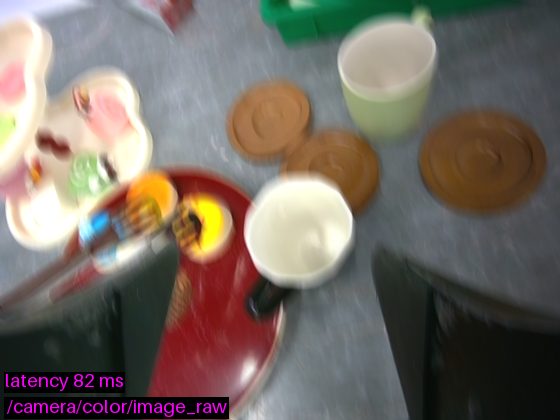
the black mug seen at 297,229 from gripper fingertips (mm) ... 173
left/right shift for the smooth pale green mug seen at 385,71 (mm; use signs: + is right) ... 115
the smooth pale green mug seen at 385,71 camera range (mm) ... 351
